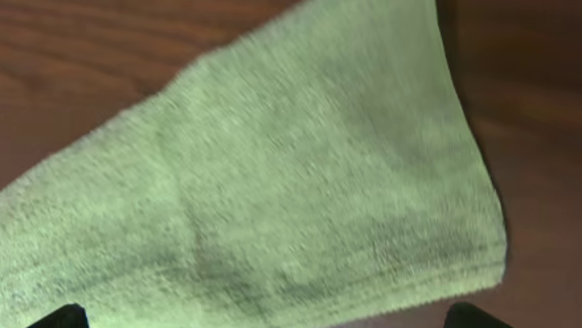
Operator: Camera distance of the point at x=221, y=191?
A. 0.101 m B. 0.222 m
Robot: B. 0.222 m
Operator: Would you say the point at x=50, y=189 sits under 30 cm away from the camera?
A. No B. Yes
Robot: B. Yes
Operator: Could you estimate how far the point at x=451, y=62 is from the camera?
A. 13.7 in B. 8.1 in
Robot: B. 8.1 in
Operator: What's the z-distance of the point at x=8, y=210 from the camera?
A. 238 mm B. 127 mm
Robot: A. 238 mm
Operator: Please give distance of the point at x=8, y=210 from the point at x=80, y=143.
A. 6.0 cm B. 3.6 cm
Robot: A. 6.0 cm
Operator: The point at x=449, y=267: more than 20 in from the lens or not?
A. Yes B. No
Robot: B. No
